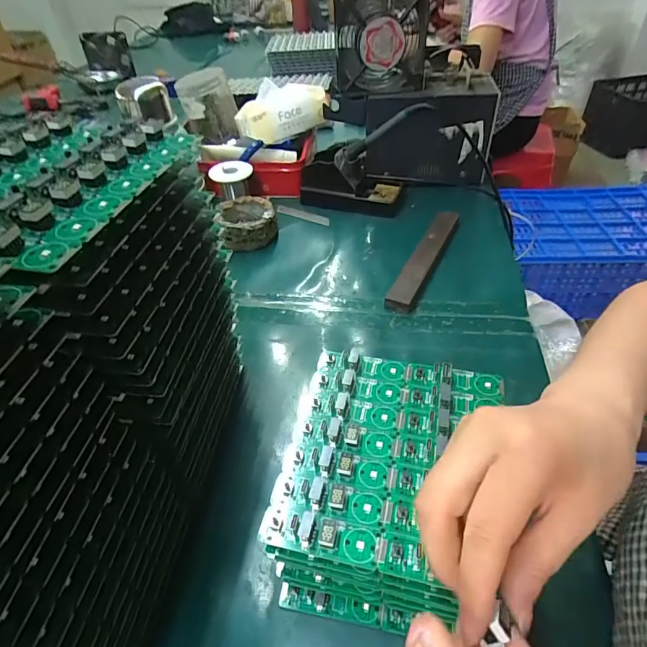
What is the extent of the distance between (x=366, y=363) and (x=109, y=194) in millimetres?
204

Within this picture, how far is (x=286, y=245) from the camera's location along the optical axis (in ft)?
1.973

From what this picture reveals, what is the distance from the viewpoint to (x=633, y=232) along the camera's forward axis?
1.123m

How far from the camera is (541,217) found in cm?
120.2

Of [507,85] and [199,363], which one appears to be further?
[507,85]

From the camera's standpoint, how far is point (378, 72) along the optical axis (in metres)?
0.595

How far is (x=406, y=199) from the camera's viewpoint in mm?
651

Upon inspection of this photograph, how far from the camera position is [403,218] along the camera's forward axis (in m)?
0.628

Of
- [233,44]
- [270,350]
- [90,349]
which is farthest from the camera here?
[233,44]

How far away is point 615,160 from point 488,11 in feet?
4.539

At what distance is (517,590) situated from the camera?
0.172 metres

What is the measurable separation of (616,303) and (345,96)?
44.6cm

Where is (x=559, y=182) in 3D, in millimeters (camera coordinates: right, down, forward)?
(1007, -599, 1811)

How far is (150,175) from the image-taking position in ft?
0.782

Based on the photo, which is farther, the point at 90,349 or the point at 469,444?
the point at 90,349

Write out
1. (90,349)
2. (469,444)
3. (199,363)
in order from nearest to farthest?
(469,444)
(90,349)
(199,363)

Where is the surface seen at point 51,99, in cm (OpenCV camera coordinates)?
(-65.0, -53.5, 104.5)

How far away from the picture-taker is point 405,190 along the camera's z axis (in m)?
0.655

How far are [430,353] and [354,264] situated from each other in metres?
0.171

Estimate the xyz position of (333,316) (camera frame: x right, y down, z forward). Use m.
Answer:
(0.012, -0.007, 0.484)

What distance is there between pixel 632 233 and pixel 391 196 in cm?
87.3

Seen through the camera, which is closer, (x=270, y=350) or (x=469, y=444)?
(x=469, y=444)

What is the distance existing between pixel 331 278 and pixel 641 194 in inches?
47.11
